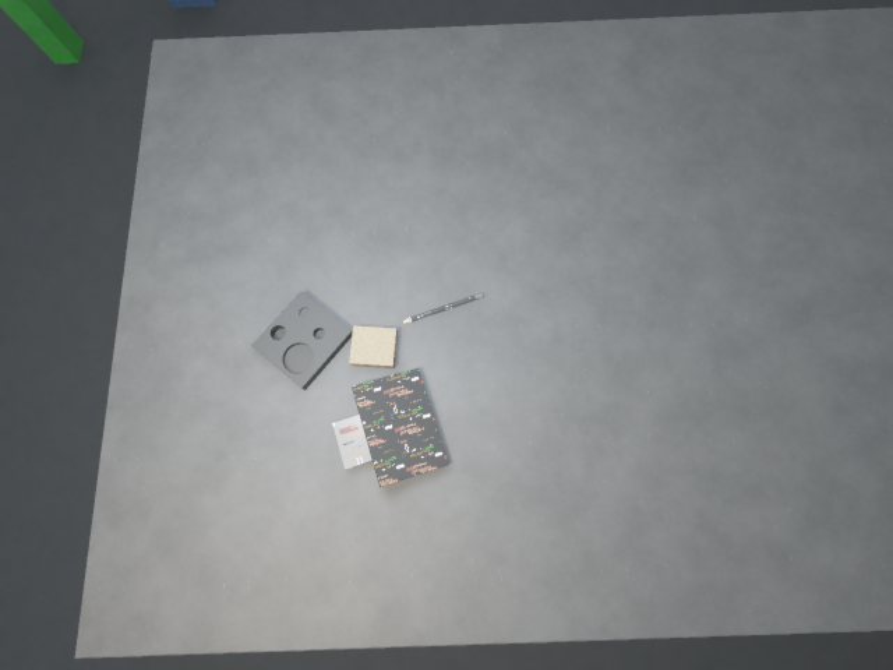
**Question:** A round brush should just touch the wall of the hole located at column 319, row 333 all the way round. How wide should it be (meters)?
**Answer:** 0.02

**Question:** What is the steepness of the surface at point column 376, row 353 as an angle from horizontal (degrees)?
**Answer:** 0

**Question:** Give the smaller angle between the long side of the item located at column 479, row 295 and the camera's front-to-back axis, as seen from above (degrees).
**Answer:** 74

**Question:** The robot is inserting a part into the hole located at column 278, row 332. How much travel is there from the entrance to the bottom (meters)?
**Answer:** 0.02

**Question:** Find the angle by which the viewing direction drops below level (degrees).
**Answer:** 75

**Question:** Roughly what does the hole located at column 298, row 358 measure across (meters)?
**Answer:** 0.05

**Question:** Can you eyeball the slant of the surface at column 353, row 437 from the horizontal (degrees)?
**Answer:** 0

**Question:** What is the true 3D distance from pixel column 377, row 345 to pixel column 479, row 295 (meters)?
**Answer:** 0.18

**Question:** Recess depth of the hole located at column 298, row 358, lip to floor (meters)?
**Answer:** 0.01

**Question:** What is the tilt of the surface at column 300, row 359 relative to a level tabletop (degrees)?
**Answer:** 0

